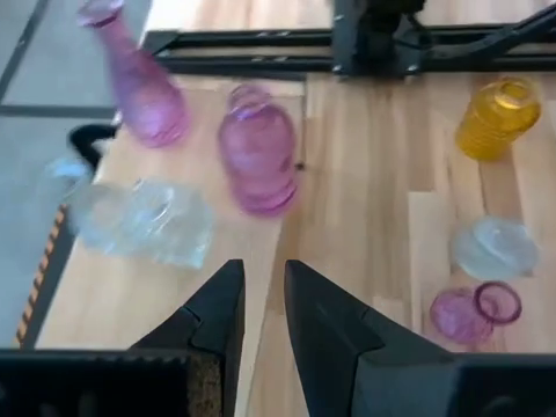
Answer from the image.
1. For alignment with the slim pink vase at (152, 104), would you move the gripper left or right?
left
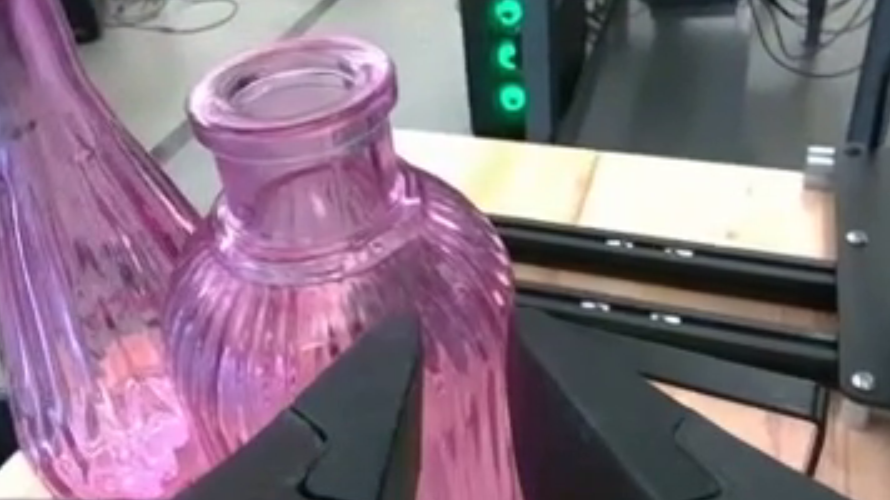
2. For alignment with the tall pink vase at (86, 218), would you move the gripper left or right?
left
